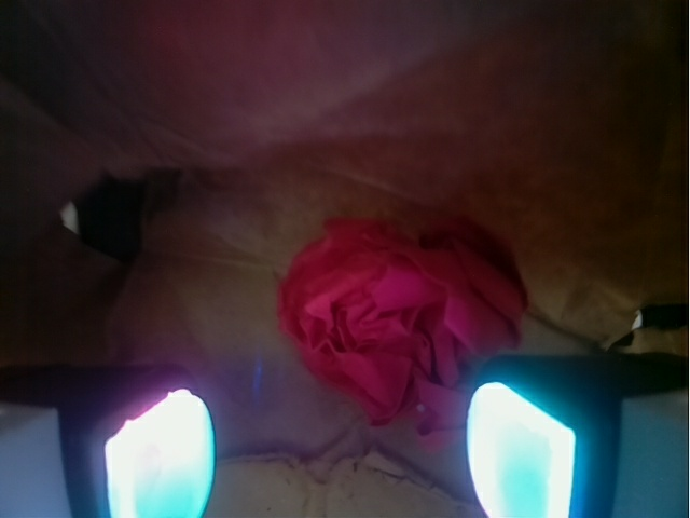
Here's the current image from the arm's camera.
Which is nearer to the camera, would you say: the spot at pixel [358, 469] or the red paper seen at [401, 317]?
the red paper seen at [401, 317]
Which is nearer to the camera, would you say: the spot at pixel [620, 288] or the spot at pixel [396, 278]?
the spot at pixel [396, 278]
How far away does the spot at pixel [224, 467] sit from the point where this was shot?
10.2 cm
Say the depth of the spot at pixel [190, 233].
11.3 cm
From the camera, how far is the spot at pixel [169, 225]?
11.2 cm
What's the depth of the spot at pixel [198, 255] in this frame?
11.4 cm
